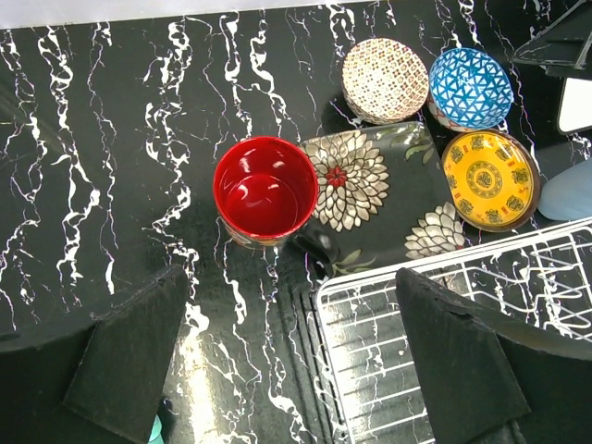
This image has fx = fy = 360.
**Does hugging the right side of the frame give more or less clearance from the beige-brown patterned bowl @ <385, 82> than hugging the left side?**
less

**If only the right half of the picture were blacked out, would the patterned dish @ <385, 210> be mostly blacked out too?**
yes

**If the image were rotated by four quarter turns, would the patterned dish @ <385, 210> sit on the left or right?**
right

